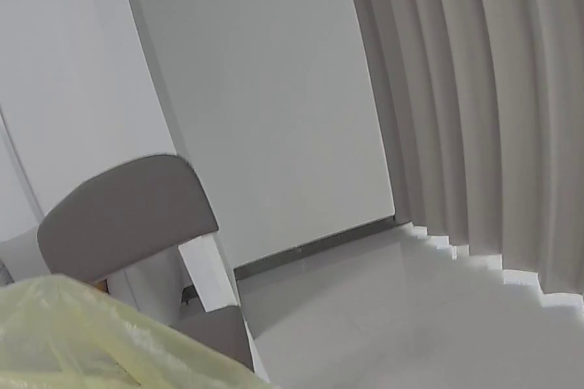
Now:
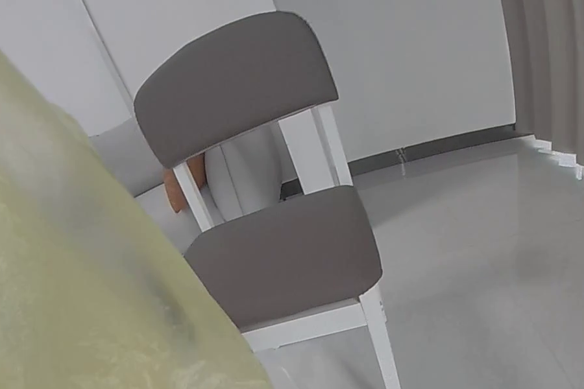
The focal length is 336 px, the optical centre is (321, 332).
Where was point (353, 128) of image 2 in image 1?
[249, 232]
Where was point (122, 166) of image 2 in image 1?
[29, 274]
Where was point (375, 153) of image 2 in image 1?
[275, 252]
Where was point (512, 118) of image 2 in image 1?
[392, 210]
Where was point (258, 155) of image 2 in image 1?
[158, 269]
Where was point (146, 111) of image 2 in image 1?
[48, 240]
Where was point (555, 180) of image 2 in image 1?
[433, 262]
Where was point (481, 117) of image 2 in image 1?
[366, 210]
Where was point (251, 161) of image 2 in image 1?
[151, 276]
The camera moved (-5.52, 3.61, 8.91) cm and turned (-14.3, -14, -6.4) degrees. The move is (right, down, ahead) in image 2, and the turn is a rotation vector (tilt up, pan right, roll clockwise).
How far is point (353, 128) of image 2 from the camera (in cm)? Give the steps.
In image 1: (249, 232)
Lens distortion: too large to triangulate
Depth ~ 166.8 cm
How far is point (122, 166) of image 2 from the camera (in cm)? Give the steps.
In image 1: (29, 274)
Lens distortion: too large to triangulate
Depth ~ 142.3 cm
